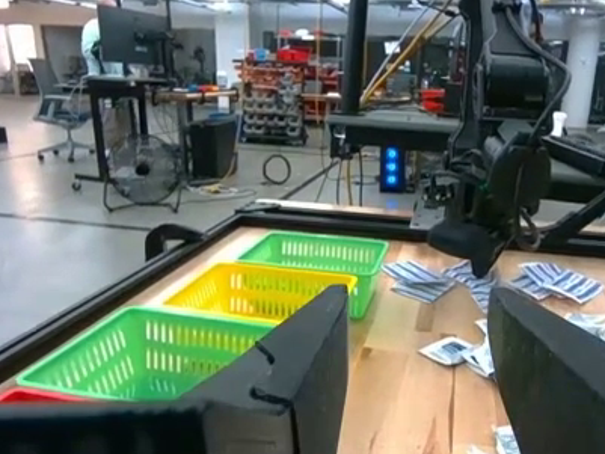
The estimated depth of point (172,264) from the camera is 63 centimetres.
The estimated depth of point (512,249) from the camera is 68 centimetres.
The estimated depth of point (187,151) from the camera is 415 centimetres.
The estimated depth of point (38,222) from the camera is 340 centimetres.
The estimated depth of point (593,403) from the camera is 6 centimetres.
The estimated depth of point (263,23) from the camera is 513 centimetres.
